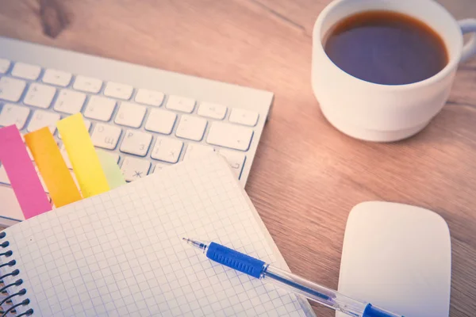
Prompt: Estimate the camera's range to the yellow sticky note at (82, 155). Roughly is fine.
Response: roughly 42cm

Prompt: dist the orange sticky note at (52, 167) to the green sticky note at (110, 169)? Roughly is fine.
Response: roughly 3cm

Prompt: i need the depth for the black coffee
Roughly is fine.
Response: roughly 42cm

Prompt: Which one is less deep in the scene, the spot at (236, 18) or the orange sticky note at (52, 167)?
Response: the orange sticky note at (52, 167)

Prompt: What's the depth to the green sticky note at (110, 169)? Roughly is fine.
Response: roughly 42cm

